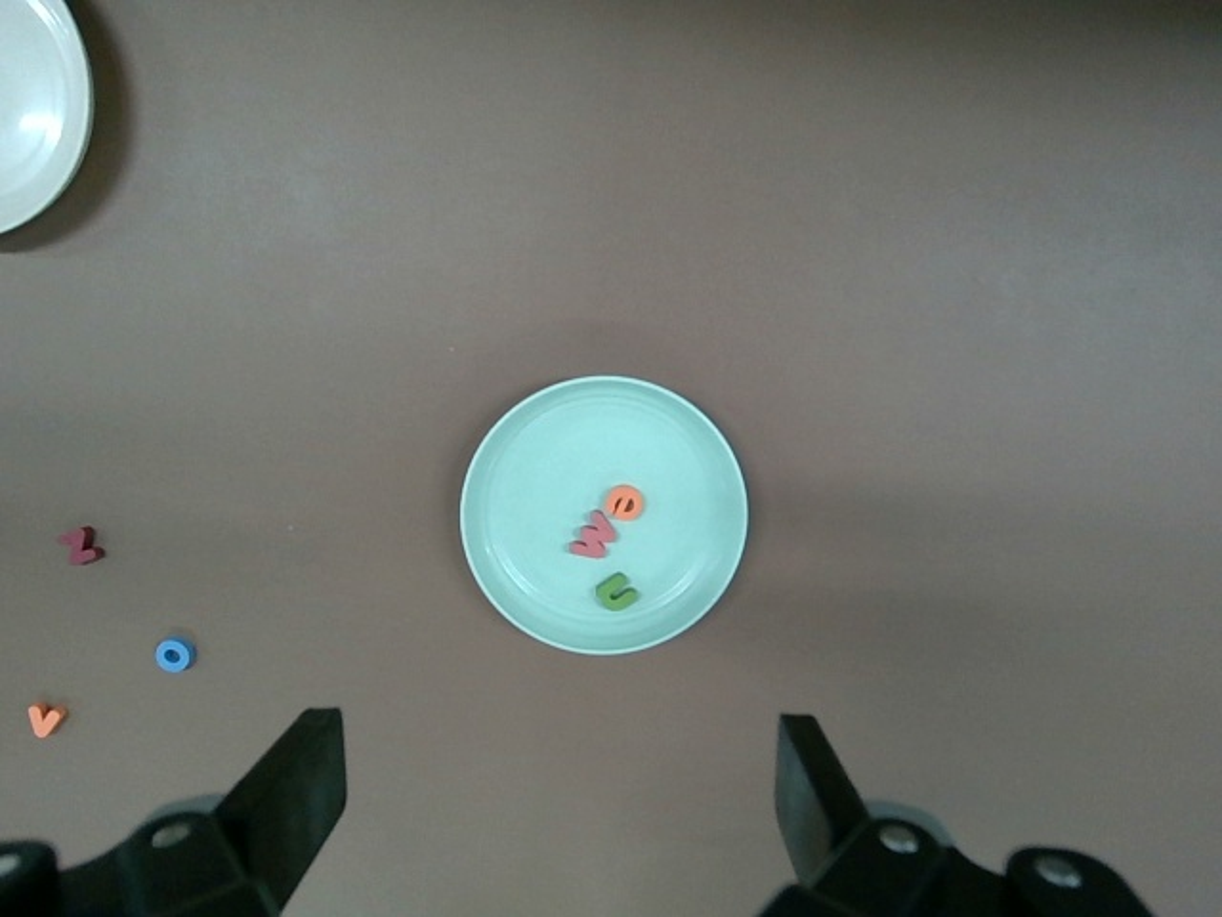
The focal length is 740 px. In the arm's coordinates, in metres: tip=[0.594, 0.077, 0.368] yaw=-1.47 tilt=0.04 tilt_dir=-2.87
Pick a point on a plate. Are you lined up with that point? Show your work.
Plate: pixel (587, 438)
Going straight down, the gripper lands at: (592, 468)
Error right in the picture ≈ -0.003 m
Error up in the picture ≈ 0.021 m
Picture right, in the arm's axes = (cos(yaw), sin(yaw)) = (cos(-1.47), sin(-1.47)) = (0.101, -0.995)
Picture up, in the arm's axes = (-sin(yaw), cos(yaw)) = (0.995, 0.101)
Move = error right × picture right + error up × picture up = -0.003 × (0.101, -0.995) + 0.021 × (0.995, 0.101) = (0.021, 0.005) m
Target = tip + move = (0.594, 0.077) + (0.021, 0.005) = (0.615, 0.082) m
Length of the move = √(0.021² + 0.005²) = 0.022 m
Lined up (within 0.02 m)? 0.022 ≥ 0.02, so no
